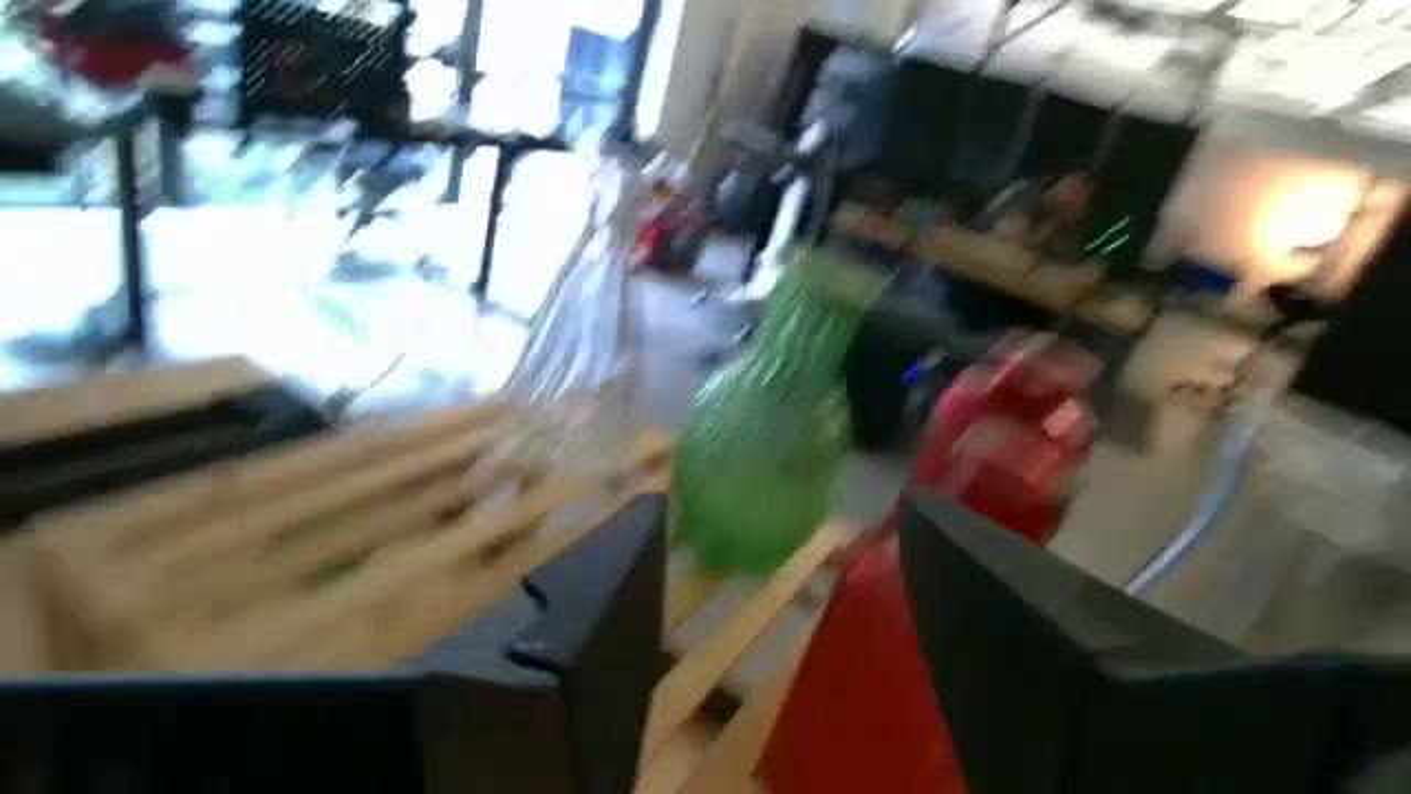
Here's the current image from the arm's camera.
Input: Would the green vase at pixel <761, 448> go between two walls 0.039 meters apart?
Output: no
